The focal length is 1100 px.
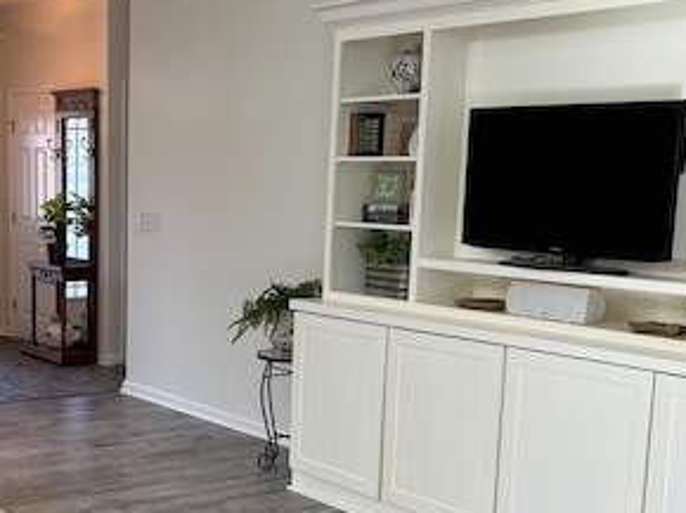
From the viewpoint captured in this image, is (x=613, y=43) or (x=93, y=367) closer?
(x=613, y=43)

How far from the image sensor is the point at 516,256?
15.9 feet

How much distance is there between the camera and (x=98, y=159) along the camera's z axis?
28.0 feet

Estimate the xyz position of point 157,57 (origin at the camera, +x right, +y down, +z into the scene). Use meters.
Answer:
(-1.19, -1.27, 7.06)

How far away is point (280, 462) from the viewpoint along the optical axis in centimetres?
582

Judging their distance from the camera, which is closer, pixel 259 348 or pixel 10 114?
pixel 259 348

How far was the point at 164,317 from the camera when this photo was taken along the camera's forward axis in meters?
7.07

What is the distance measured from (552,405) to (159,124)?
12.4 ft

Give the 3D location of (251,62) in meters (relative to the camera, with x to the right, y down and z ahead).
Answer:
(-0.53, -1.10, 6.36)

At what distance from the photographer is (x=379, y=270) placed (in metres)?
5.29

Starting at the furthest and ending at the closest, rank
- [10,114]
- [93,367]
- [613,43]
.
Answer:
[10,114] → [93,367] → [613,43]

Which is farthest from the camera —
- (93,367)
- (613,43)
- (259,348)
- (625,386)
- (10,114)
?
(10,114)

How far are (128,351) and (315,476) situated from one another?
2.60m

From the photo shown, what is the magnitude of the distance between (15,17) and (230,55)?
3.98 m

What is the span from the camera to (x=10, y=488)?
498 cm

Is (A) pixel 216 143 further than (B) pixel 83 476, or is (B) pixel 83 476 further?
(A) pixel 216 143

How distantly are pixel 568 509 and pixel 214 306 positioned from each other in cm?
308

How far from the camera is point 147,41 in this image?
23.4 ft

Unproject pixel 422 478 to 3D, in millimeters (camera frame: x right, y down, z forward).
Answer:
(330, 935, 4632)

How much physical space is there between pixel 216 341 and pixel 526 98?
260 cm

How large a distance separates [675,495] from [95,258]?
574cm

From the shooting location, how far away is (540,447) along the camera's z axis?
165 inches

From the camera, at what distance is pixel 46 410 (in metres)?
6.75
